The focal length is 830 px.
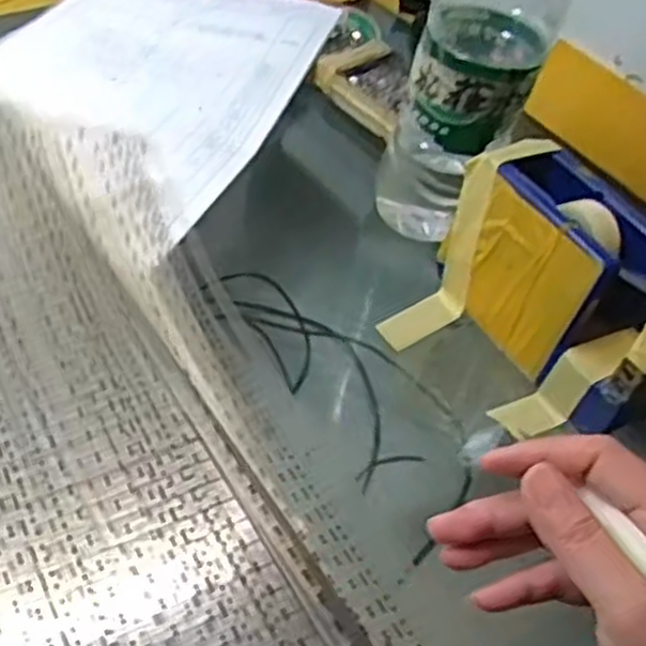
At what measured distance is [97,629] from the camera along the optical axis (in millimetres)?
287

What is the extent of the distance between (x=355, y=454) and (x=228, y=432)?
0.823ft

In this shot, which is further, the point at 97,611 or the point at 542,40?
the point at 542,40

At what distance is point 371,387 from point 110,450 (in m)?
0.336

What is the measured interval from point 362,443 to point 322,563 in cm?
27.8

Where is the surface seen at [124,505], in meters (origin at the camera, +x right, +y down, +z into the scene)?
(-0.082, 0.076, 0.332)

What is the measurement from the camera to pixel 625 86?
0.591 meters

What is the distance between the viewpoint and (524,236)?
420 mm

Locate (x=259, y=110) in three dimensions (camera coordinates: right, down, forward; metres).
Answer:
(-0.045, -0.142, 0.568)

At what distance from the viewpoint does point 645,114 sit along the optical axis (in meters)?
0.589

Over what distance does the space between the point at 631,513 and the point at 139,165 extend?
0.969 feet

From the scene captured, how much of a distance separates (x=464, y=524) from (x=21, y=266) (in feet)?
0.725

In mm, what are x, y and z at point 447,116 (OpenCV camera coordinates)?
(61, -105, 447)

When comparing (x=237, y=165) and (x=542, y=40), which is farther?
(x=237, y=165)

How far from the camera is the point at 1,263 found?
1.162 ft

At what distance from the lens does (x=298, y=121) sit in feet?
3.018

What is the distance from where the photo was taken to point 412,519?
59.0cm

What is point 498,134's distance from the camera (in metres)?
0.464

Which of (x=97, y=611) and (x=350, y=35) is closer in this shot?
(x=97, y=611)

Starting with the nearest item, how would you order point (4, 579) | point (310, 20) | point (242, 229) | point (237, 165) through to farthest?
point (4, 579) → point (237, 165) → point (310, 20) → point (242, 229)

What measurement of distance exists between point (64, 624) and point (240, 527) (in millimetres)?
86

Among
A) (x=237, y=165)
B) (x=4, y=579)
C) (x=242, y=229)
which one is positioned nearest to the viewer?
(x=4, y=579)

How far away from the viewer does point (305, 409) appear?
0.629 meters
